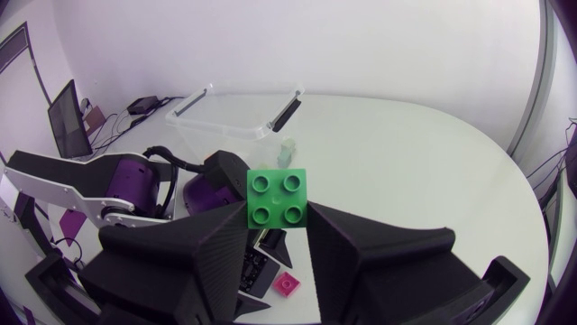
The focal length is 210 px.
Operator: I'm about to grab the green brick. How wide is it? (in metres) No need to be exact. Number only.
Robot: 0.03
